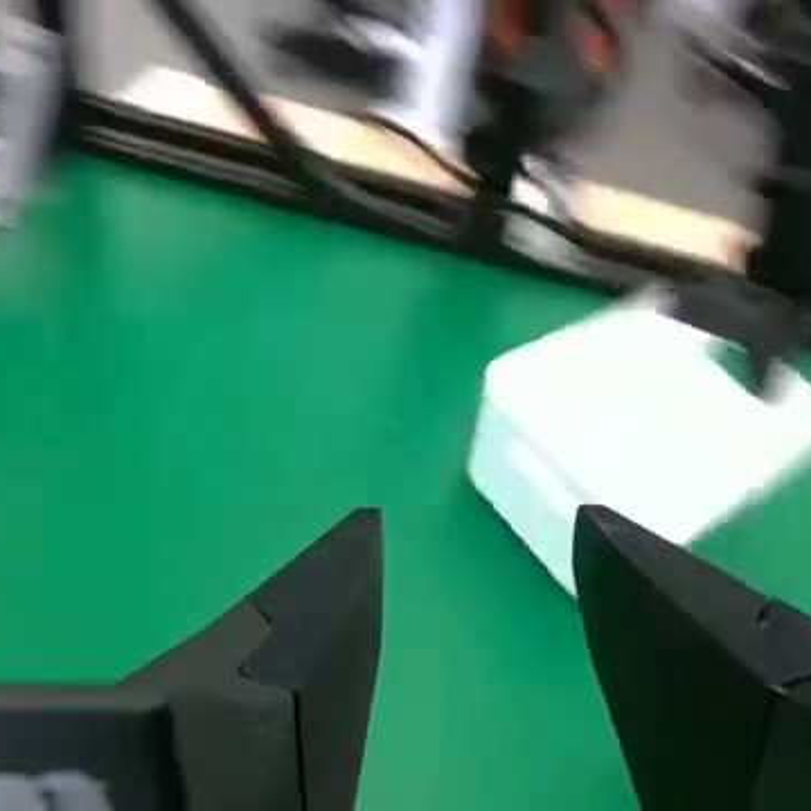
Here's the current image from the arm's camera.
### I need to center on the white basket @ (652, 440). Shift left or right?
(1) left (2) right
2

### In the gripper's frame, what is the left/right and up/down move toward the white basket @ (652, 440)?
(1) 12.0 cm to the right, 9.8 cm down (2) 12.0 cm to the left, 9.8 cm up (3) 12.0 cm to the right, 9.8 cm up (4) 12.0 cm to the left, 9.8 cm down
1

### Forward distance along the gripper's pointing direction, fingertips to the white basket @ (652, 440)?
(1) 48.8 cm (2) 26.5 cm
2

